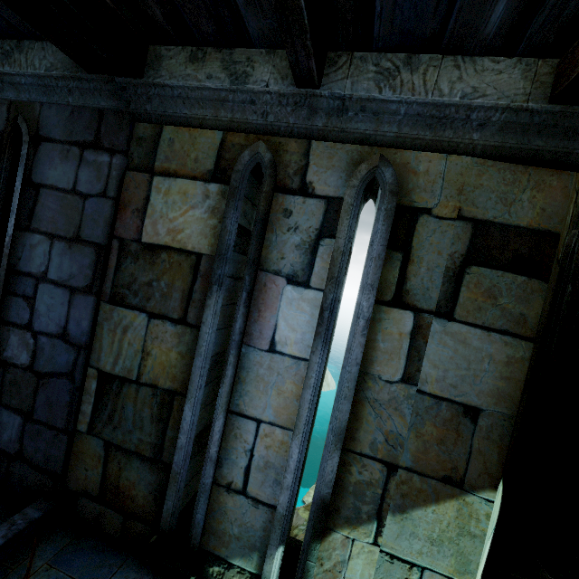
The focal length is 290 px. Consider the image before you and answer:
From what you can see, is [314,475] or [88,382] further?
[314,475]

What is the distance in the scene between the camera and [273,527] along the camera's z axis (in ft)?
7.61

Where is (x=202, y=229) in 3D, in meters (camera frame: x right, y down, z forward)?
(-0.77, -0.53, 2.54)

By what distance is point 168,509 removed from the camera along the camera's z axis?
2.53 meters

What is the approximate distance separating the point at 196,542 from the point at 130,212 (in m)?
2.97

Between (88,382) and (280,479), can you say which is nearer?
(280,479)

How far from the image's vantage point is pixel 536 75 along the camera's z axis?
1847 mm

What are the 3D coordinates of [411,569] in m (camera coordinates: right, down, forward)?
(0.90, 2.07, 2.14)

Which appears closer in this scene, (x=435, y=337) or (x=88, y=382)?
(x=435, y=337)

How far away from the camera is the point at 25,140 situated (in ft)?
9.63

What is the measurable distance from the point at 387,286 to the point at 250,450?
5.75 ft

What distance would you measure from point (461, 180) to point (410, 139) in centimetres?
48

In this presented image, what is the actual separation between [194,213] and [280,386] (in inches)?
65.4

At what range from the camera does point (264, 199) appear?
2375mm

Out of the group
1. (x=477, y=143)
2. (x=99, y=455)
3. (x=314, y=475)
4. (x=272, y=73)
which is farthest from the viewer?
(x=314, y=475)

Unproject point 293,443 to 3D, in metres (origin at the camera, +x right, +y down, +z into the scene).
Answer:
(0.03, 1.22, 2.29)

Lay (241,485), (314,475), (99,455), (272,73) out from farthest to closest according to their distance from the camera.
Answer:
1. (314,475)
2. (99,455)
3. (241,485)
4. (272,73)

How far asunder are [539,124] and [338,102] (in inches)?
52.8

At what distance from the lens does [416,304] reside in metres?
2.15

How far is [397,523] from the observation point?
216cm

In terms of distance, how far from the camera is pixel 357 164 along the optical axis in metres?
2.26

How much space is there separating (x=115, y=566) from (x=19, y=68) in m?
4.63

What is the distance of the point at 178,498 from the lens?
2557 millimetres
